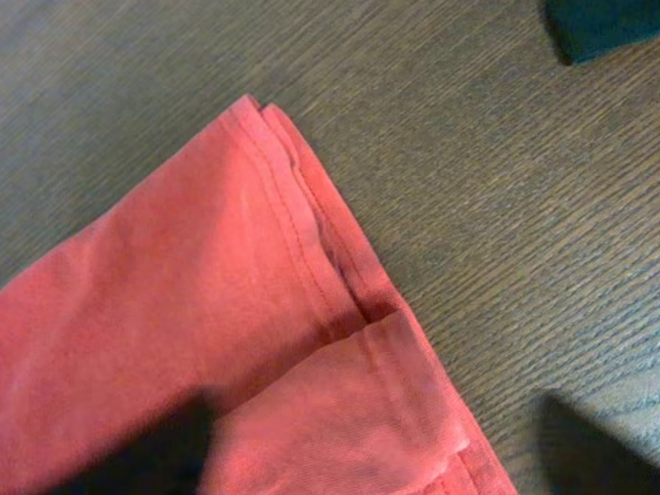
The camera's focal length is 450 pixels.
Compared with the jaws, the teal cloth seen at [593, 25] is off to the right.
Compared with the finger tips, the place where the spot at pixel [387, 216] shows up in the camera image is higher.
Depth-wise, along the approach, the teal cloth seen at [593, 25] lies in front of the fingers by 10.6 cm.
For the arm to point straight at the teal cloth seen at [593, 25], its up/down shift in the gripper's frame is 7.7 cm up.
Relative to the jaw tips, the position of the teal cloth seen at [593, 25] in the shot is higher.
